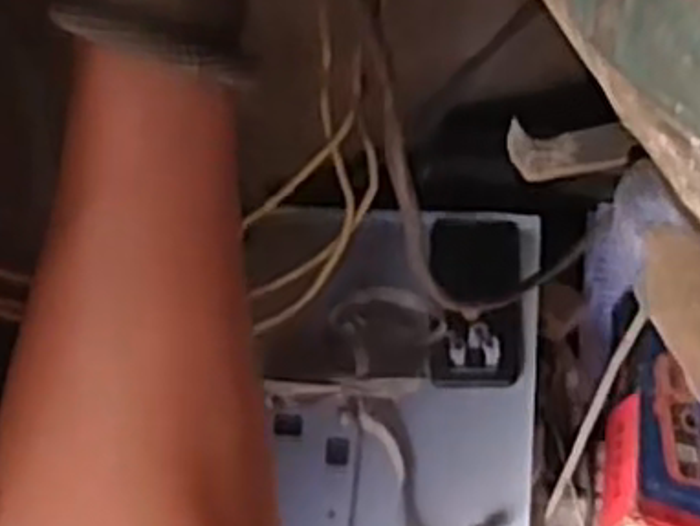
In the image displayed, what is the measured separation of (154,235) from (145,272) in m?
0.010

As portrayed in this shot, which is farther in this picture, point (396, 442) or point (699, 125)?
point (396, 442)

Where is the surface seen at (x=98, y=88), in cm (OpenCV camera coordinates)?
(-6.7, -4.6, 30.7)

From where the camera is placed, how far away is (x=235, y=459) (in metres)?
0.331

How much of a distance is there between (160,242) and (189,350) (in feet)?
0.101

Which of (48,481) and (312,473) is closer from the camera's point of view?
(48,481)

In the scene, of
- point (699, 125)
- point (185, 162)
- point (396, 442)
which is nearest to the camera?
point (699, 125)

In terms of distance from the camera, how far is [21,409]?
322 millimetres

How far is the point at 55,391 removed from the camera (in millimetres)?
320

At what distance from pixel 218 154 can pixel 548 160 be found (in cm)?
12.5

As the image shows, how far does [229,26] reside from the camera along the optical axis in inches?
12.27

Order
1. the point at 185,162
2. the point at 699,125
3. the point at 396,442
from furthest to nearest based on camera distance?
the point at 396,442
the point at 185,162
the point at 699,125

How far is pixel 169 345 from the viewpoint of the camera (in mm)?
319

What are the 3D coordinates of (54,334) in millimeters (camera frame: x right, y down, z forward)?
(-81, 20, 319)

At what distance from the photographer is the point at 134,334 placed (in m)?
0.318

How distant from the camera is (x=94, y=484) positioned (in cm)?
31.8

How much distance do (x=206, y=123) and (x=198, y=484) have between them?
99 mm

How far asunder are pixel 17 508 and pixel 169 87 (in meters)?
0.123

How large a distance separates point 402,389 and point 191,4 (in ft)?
2.343

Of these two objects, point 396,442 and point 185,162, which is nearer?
point 185,162

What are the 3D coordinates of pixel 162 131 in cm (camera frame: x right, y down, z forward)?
(-5.0, -3.5, 31.1)

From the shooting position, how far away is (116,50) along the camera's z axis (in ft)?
0.998

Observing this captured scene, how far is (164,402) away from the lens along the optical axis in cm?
31.9
